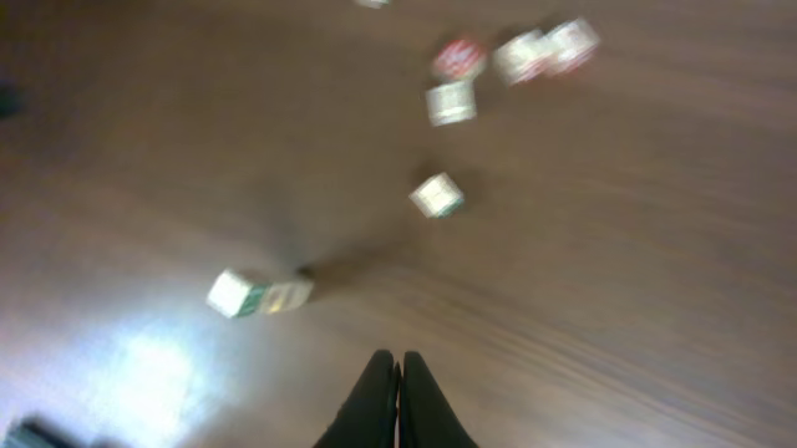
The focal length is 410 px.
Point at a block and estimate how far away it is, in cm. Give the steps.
Location: (438, 198)
Endpoints: (425, 181), (450, 212)
Span in the image = sqrt((450 - 425)**2 + (212 - 181)**2) = 40 px
True span ~ 3.9 cm
Distance from the camera = focal length * true span / span in the image = 410 * 3.9 / 40 = 40.0 cm
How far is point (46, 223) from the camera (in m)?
0.553
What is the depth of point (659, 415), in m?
0.354
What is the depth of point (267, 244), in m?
0.467
